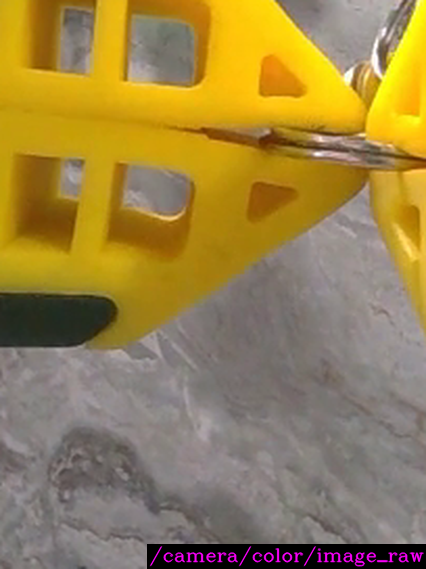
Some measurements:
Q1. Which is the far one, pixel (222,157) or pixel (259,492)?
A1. Pixel (259,492)

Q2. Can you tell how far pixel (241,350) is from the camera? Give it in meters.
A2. 0.469 metres

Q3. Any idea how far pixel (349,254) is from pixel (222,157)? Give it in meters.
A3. 0.326 metres

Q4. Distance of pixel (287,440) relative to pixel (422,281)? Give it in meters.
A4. 0.388 metres

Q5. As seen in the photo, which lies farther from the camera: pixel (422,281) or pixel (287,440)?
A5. Pixel (287,440)

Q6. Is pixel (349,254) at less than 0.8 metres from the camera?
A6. Yes

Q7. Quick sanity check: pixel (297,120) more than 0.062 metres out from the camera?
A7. Yes

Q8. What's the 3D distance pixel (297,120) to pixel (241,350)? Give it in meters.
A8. 0.380 metres

